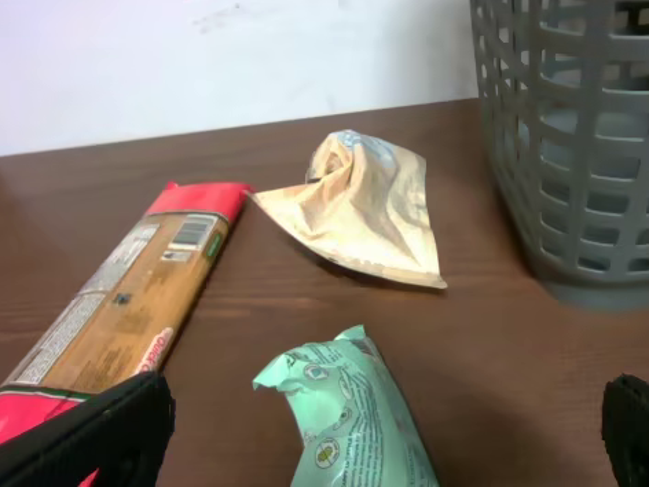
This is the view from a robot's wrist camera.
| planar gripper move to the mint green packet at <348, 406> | Left 17 millimetres and down 95 millimetres. |
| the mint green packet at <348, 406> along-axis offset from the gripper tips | 87 millimetres. |
